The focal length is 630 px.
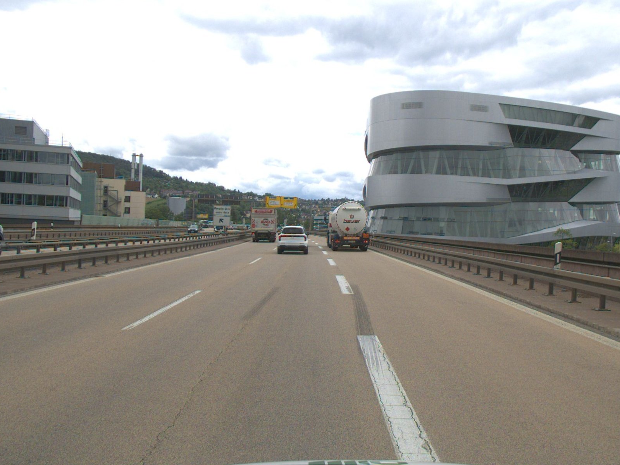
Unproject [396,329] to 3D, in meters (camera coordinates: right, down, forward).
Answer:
(1.37, 1.46, 9.86)

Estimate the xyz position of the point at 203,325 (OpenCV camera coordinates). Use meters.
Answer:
(-1.71, 1.43, 10.09)

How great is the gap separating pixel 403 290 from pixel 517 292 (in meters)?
2.81

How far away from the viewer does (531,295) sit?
47.4 ft

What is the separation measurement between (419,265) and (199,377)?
857 inches

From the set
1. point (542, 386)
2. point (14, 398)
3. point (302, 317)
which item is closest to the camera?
point (14, 398)

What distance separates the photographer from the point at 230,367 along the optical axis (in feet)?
22.8

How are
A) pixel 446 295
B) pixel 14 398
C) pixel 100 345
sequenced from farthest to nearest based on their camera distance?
pixel 446 295 > pixel 100 345 > pixel 14 398

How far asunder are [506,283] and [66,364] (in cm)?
1335

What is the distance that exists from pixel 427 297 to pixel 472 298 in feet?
3.37

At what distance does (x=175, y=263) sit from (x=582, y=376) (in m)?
21.6

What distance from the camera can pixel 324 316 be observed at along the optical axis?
11300 millimetres

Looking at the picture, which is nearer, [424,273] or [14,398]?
[14,398]

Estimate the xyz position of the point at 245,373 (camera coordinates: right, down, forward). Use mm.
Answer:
(-695, 1452, 6788)

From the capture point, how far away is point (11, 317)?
1065 cm

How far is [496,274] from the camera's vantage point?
20.9m

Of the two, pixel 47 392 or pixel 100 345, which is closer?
pixel 47 392

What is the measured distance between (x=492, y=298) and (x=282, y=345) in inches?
300

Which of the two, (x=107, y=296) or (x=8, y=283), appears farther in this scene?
(x=8, y=283)

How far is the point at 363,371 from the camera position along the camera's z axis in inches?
272

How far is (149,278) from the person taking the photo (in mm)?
18671

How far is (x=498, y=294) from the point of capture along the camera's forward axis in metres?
15.3

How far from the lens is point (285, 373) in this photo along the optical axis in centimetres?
681
